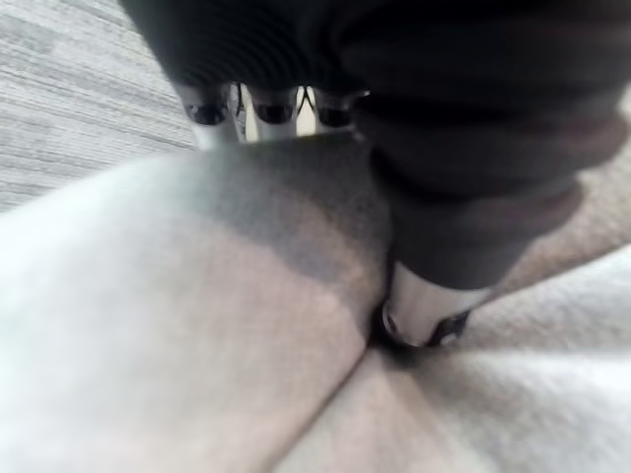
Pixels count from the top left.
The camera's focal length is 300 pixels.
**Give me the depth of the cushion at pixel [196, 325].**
approximately 0.055m

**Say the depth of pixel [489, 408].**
approximately 0.066m

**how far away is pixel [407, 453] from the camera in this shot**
approximately 0.071m

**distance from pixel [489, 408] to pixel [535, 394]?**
approximately 0.010m

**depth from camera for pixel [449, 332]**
approximately 0.072m

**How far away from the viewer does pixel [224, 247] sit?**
approximately 0.061m

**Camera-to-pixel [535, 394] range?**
approximately 0.064m

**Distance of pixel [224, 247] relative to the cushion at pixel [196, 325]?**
approximately 0.016m

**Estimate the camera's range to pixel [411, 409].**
approximately 0.060m

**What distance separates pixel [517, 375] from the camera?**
approximately 0.068m

